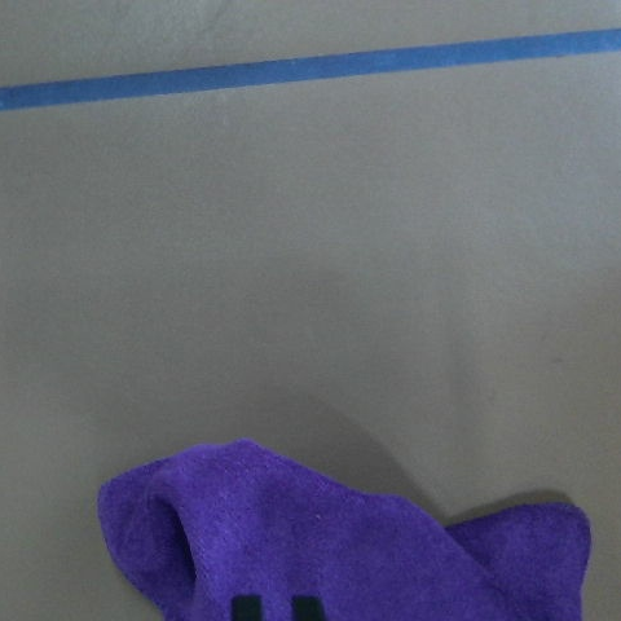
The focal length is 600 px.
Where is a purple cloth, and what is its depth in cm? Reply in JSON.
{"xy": [212, 524], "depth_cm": 19.2}
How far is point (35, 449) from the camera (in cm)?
25.0
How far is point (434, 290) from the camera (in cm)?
25.9
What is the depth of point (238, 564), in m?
0.19
